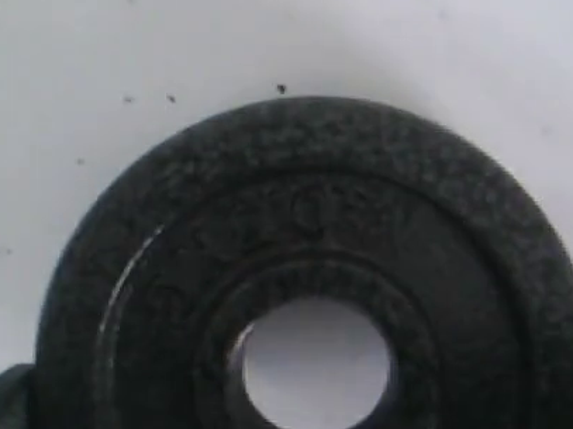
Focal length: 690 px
How far from the camera would you say the point at (352,394) is in cm?
Answer: 14 cm
Report the depth value at the point at (403,400). Report lengths in cm.
Answer: 10 cm
distance the point at (72,162) and the point at (352,394)
Report lengths in cm.
Answer: 7 cm
I need to know which is nearer the camera, the point at (318,341) or the point at (199,426).
Answer: the point at (199,426)
